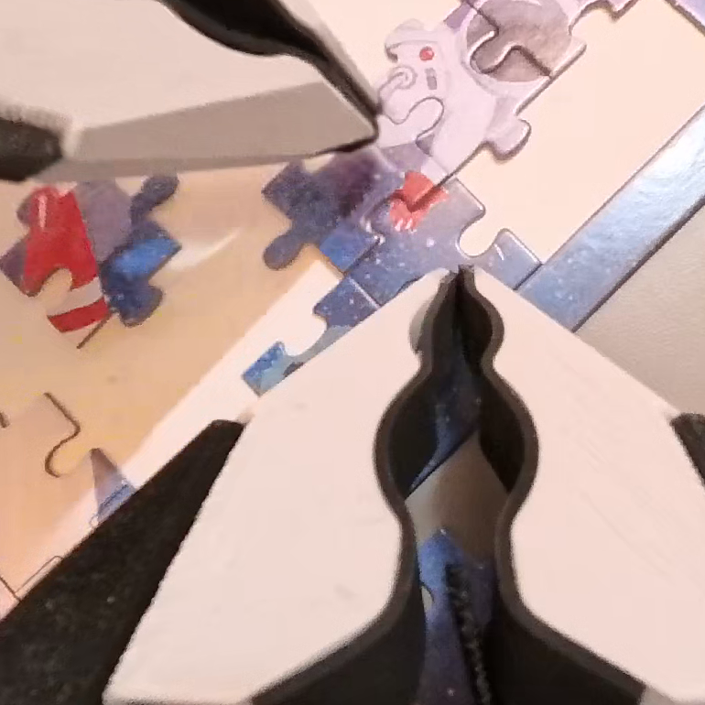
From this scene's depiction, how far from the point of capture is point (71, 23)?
99mm

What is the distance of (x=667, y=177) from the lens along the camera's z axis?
148 mm

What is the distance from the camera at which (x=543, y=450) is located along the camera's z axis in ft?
0.288

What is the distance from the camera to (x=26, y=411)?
170mm

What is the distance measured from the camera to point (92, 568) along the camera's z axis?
0.081 metres

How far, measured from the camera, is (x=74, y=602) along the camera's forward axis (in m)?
0.077

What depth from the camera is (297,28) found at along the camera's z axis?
0.123 meters

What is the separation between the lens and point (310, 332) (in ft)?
0.524

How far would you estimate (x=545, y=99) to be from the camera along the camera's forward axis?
0.515ft
